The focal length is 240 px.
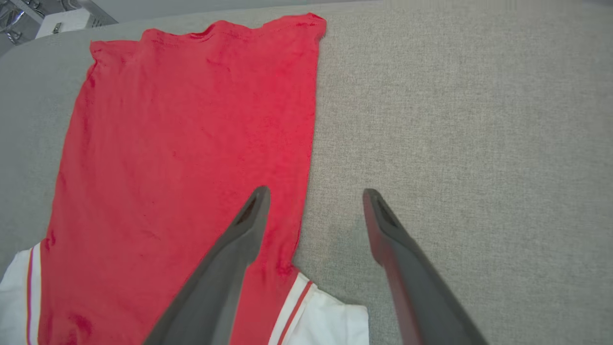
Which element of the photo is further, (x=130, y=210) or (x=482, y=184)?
(x=130, y=210)

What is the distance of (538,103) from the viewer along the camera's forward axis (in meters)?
0.21

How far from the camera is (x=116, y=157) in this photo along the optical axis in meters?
0.27

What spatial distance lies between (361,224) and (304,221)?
50mm

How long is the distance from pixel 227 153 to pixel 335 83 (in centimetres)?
13.1

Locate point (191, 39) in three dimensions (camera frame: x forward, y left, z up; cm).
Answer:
(29.8, 14.8, 17.0)

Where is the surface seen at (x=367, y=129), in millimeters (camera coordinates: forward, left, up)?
(223, -58, 40)

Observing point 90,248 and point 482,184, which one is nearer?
point 482,184

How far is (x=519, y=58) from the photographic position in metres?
0.22

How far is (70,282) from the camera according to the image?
249 mm

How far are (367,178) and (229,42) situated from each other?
0.757 ft

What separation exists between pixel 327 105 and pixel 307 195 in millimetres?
93

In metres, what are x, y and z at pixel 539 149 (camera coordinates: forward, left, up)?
(0.197, -0.203, 0.019)

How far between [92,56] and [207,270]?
42.5cm

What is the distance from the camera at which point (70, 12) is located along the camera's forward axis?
0.73 metres

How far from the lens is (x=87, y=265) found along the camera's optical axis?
0.25 metres

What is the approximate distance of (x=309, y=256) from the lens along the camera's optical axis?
207mm

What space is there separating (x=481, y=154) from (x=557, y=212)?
0.07 meters

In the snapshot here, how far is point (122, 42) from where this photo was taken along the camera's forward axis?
32.1 cm

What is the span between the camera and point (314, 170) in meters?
0.22

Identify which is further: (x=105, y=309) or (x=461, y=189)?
(x=105, y=309)
